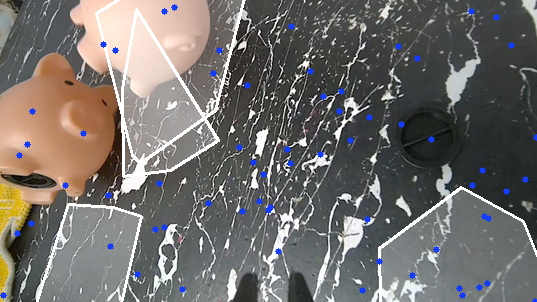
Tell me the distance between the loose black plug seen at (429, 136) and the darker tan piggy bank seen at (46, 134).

approx. 0.299 meters

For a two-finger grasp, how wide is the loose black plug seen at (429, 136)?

approx. 0.037 meters

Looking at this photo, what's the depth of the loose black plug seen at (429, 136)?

approx. 0.194 meters

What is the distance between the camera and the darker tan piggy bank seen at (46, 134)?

approx. 0.274 meters

